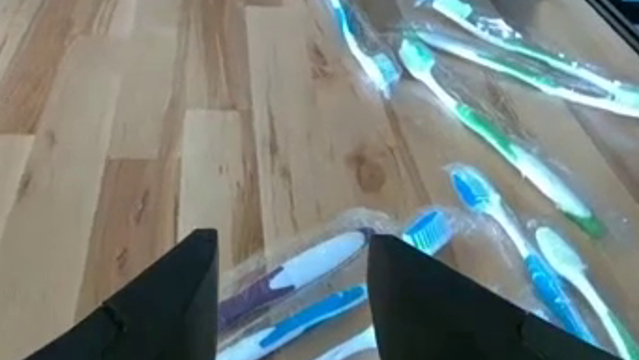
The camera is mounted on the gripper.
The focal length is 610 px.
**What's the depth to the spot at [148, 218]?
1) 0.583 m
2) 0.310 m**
2

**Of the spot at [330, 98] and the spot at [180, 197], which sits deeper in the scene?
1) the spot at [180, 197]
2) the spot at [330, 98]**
2

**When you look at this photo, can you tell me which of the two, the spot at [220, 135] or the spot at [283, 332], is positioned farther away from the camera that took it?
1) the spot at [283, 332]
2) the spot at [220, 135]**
2

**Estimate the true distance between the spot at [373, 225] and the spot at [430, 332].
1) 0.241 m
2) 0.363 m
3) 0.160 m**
1

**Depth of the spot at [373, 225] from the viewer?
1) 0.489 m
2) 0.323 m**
2

